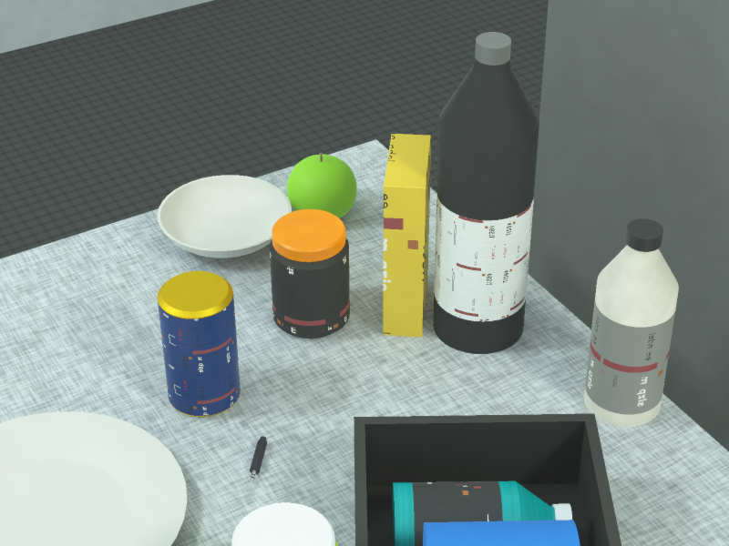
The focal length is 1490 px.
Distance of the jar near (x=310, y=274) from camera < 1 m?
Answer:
Nope.
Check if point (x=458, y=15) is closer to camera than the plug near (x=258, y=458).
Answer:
Nope.
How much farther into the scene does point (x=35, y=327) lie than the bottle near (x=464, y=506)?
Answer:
0.29 m.
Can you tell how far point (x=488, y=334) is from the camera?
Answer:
1.40 m.
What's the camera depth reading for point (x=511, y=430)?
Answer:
1.24 m.
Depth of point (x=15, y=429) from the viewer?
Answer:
1.32 m.
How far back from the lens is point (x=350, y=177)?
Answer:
1.56 m.
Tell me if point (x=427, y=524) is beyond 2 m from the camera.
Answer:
Nope.
